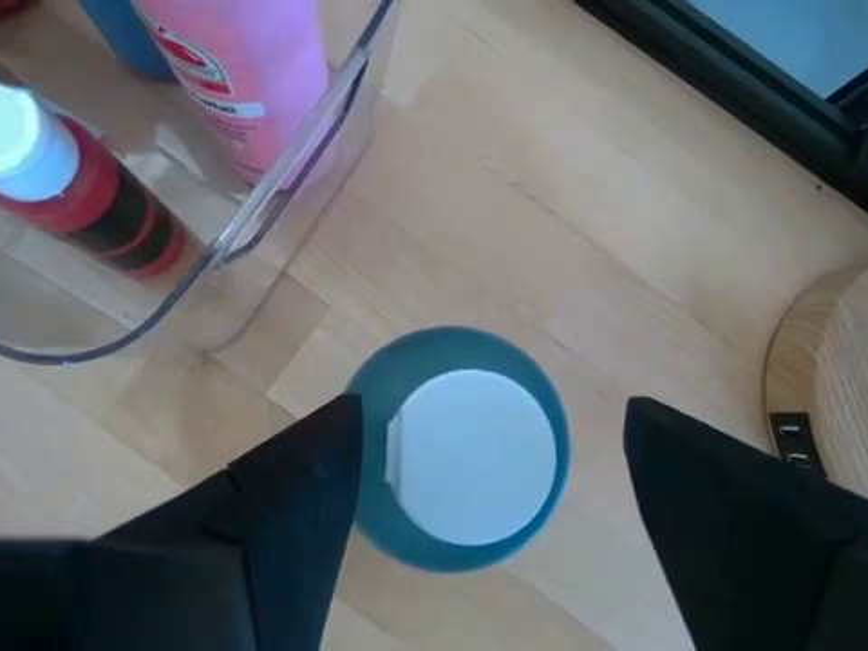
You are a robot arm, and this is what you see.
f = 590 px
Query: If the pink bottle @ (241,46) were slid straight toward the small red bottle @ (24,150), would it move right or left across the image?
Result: left
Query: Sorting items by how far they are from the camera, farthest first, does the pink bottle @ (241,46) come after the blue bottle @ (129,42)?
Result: yes
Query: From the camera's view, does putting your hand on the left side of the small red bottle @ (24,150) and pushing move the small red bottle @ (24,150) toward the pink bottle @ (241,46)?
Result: yes
